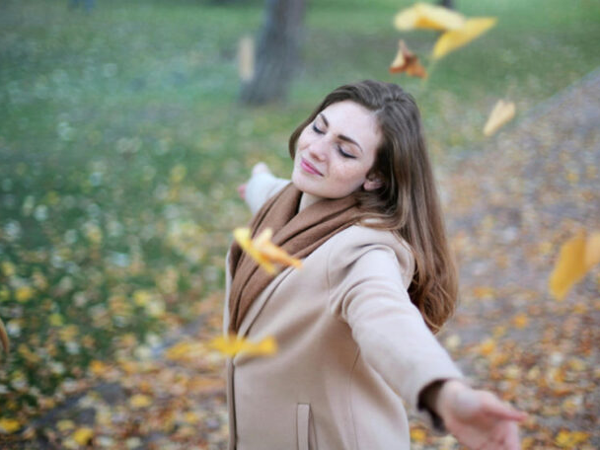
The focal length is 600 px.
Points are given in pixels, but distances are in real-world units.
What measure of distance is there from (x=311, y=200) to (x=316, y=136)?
0.74 ft

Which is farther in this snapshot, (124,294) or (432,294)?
(124,294)

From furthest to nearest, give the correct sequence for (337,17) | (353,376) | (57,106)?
(337,17)
(57,106)
(353,376)

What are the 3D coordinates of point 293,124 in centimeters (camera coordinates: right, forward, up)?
(-9, 846, 142)

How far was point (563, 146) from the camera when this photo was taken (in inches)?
302

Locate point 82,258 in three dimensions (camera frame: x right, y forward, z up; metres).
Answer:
(-1.83, 5.10, -0.28)

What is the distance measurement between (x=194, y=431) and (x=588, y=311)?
10.1 feet

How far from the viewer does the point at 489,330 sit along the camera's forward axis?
15.3ft

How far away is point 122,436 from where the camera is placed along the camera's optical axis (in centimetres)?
355

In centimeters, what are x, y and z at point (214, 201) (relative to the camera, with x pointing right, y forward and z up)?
(-92, 651, 25)

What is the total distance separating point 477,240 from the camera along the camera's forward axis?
6.05m

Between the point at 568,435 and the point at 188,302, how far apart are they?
9.77 ft

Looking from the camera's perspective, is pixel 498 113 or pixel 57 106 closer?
pixel 498 113

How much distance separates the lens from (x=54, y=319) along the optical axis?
4344 mm

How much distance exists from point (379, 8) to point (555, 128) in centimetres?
1037

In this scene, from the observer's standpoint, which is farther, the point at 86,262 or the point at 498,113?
the point at 86,262

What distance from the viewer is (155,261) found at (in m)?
5.34

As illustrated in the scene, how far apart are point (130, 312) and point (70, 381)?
2.77ft

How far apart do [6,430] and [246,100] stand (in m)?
6.51

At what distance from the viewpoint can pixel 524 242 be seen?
5887mm

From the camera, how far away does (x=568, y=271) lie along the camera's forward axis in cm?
191

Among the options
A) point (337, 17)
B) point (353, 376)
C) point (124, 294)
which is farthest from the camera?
point (337, 17)

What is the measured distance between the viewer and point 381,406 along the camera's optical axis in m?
1.88
